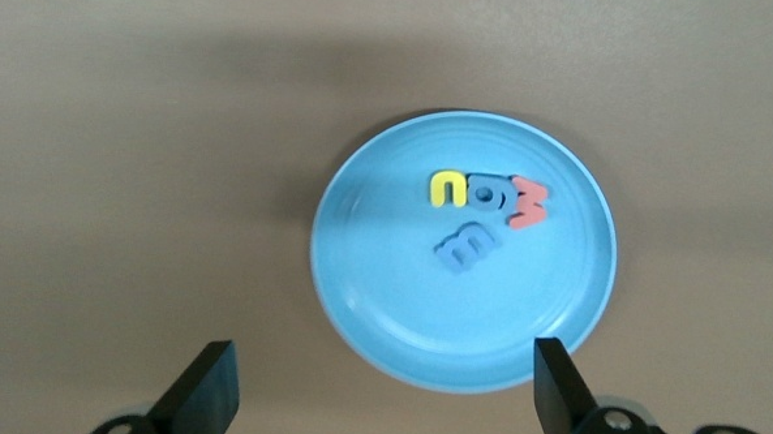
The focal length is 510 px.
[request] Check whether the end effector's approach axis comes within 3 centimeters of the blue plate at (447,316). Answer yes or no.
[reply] no
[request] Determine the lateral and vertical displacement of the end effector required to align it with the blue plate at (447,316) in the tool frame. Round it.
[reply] 3 centimeters to the right, then 7 centimeters down
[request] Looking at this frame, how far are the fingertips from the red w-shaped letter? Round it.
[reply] about 19 centimeters
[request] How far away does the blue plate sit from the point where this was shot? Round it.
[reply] about 36 centimeters
